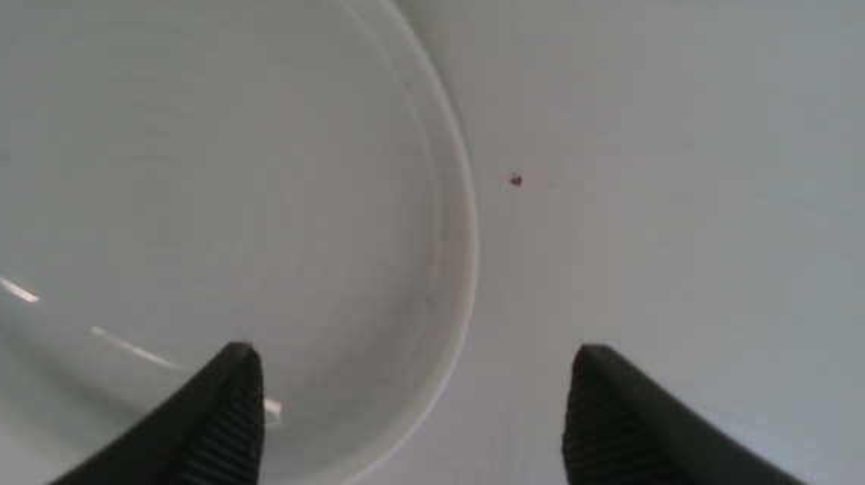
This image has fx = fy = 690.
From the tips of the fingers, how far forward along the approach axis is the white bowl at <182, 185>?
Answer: About 4 inches.
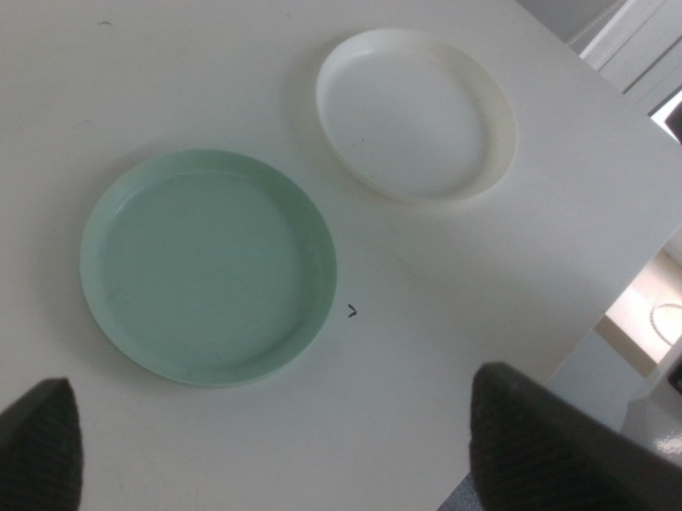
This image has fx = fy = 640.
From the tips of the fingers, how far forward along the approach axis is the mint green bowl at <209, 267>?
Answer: About 14 inches.
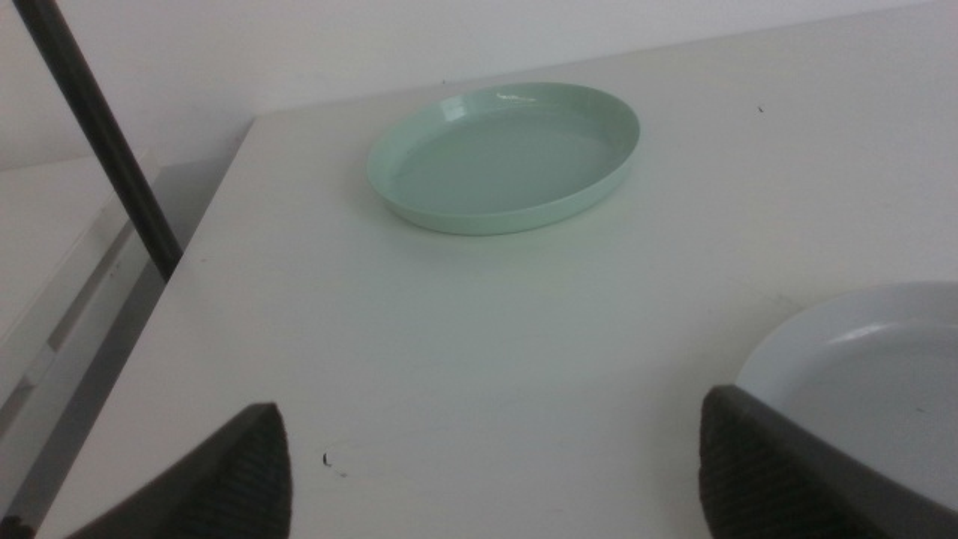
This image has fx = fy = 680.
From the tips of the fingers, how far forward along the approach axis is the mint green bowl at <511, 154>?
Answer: About 16 inches.
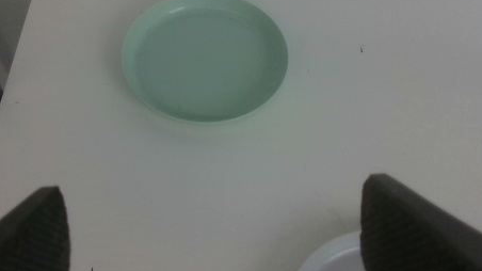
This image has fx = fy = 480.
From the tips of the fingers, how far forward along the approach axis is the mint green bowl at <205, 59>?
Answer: About 17 inches.
